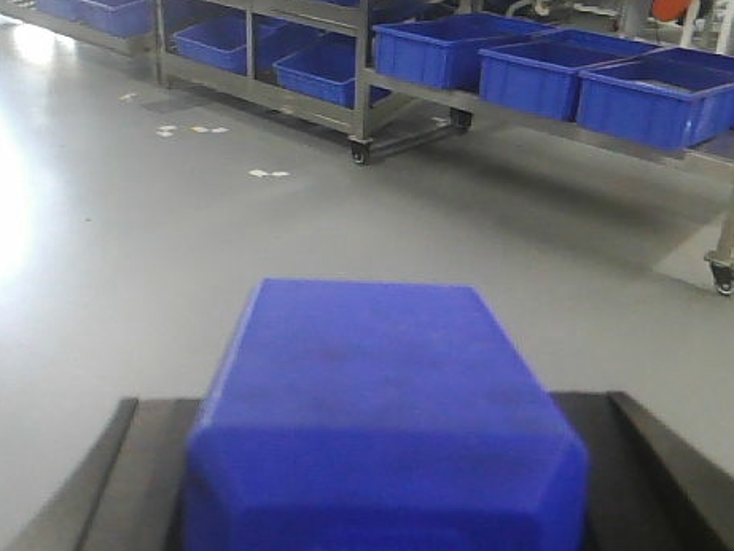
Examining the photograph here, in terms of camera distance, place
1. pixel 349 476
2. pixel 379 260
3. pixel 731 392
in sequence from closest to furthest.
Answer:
pixel 349 476
pixel 731 392
pixel 379 260

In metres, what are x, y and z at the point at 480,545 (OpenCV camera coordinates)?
(0.011, 0.026, 0.077)

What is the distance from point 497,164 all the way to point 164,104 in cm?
153.6

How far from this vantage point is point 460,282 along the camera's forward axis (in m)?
2.234

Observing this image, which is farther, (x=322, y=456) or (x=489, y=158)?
(x=489, y=158)

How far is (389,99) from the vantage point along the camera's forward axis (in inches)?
119.15

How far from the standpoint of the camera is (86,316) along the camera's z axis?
200.3cm

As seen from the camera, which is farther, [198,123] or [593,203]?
[198,123]

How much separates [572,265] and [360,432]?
7.752ft

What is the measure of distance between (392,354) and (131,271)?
2.211m

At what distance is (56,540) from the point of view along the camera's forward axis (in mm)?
84

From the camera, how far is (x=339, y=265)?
229.7cm

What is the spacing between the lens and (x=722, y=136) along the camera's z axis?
2.335 meters

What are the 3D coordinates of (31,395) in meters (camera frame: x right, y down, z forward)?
(-0.730, 0.260, 1.727)

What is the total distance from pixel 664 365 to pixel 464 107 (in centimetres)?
108.2

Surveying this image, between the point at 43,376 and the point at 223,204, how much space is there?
0.980 metres

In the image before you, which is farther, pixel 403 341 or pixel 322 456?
pixel 403 341

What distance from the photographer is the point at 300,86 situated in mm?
3144

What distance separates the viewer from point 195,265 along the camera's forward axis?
2259 mm

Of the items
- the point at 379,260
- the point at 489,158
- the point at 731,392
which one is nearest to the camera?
the point at 731,392

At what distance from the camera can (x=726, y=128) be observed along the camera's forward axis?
234.6cm

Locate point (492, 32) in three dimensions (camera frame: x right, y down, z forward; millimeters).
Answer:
(477, -925, 2930)

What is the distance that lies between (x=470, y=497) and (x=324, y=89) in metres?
3.069
